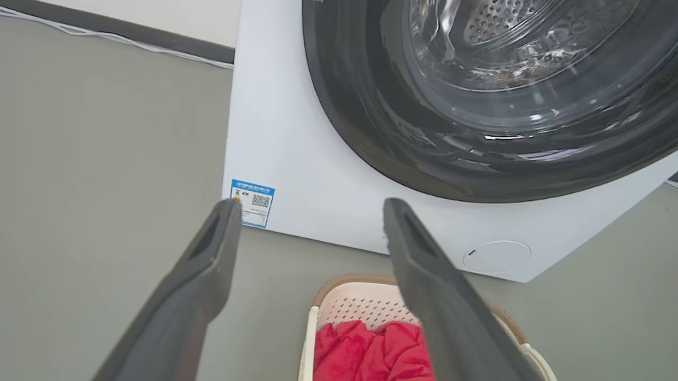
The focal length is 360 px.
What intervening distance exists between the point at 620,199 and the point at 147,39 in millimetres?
1172

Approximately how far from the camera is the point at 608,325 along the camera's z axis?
0.770 meters

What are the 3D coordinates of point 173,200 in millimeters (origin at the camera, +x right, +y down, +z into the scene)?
(-321, 20, 680)

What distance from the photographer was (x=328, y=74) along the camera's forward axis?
0.392 metres

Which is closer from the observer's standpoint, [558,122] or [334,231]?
[558,122]

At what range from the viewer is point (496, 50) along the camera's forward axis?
42.9 centimetres

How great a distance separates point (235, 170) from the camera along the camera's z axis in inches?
21.79

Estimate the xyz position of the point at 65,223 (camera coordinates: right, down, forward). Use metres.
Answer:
(-0.477, 0.059, 0.594)

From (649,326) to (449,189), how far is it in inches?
25.41

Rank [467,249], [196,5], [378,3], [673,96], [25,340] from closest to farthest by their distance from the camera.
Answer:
1. [378,3]
2. [673,96]
3. [25,340]
4. [467,249]
5. [196,5]

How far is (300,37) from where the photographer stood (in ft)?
1.242

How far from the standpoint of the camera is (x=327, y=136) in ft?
1.609

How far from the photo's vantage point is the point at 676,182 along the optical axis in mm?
1205

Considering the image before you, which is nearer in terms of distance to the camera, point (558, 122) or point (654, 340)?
point (558, 122)

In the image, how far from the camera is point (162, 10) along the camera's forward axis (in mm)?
945

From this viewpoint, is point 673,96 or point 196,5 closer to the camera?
point 673,96

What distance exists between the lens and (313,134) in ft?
1.601

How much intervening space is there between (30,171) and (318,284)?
1.914ft

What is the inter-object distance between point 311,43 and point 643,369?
874mm

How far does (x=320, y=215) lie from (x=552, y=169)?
1.166 feet

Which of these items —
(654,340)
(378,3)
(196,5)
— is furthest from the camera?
(196,5)

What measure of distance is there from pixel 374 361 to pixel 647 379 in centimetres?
57.7

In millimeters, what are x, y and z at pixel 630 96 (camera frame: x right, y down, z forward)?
(350, -112, 428)
